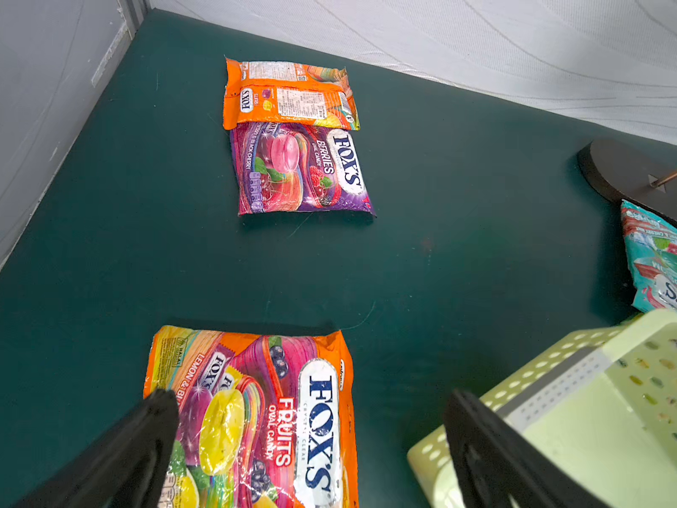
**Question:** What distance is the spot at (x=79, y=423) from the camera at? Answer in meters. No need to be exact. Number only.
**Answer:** 0.20

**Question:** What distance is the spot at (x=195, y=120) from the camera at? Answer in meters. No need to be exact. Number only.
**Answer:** 0.33

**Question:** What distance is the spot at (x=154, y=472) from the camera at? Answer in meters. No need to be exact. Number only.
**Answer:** 0.08

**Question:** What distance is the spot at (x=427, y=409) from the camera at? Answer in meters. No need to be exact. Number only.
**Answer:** 0.27

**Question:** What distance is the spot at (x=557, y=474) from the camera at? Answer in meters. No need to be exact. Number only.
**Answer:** 0.07

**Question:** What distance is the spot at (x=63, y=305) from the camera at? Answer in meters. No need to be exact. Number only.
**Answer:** 0.22

